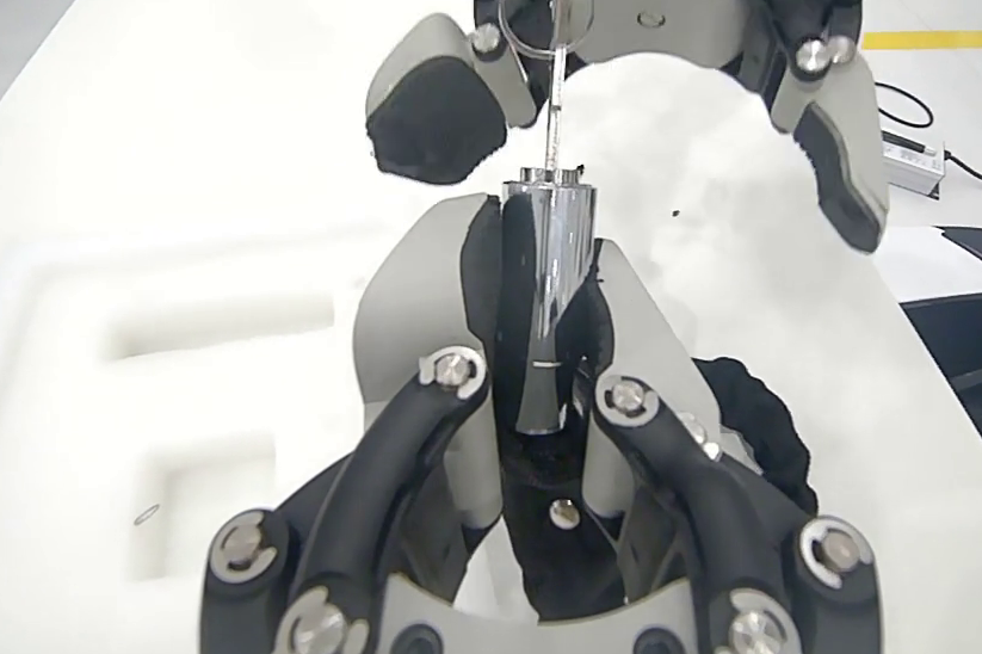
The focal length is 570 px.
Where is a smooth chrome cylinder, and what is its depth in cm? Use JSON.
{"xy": [545, 209], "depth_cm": 10.5}
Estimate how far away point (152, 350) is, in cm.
26.3
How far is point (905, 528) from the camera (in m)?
0.266
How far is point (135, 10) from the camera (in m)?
0.482
